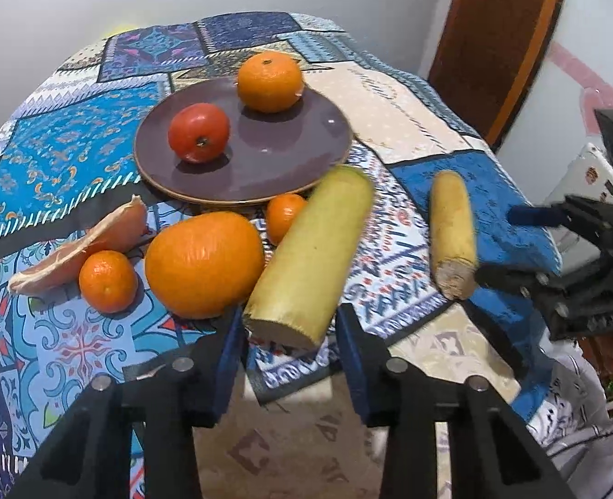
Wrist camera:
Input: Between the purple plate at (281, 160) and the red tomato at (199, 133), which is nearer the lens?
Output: I'd say the red tomato.
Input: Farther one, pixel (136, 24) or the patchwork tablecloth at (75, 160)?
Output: Pixel (136, 24) is the farther one.
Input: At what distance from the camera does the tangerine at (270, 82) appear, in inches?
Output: The depth is 8.8 inches.
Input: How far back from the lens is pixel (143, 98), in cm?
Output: I'd estimate 28.4 centimeters.
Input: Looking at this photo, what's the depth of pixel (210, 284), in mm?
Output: Somewhere near 121 millimeters.
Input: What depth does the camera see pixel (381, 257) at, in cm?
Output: 18.6 centimeters from the camera.
